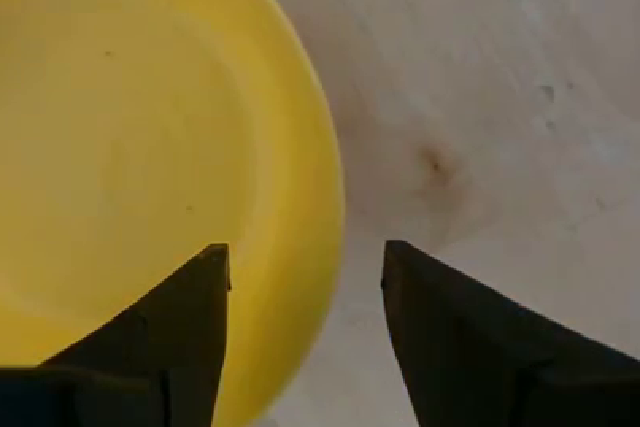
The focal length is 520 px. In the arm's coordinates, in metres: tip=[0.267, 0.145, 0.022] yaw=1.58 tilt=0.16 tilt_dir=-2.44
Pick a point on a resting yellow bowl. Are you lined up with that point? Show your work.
Resting yellow bowl: at (35, 118)
Spot straight below the gripper: (302, 246)
Offset right in the picture ≈ -0.069 m
Offset up in the picture ≈ 0.028 m
Picture right, in the arm's axes = (cos(yaw), sin(yaw)) = (cos(1.58), sin(1.58)) = (-0.009, 1.000)
Picture up, in the arm's axes = (-sin(yaw), cos(yaw)) = (-1.000, -0.009)
Move = offset right × picture right + offset up × picture up = -0.069 × (-0.009, 1.000) + 0.028 × (-1.000, -0.009) = (-0.027, -0.069) m
Goal = tip + move = (0.267, 0.145) + (-0.027, -0.069) = (0.240, 0.076) m
Length of the move = √((-0.027)² + (-0.069)²) = 0.074 m
Lined up (within 0.02 m)? 0.074 ≥ 0.02, so no
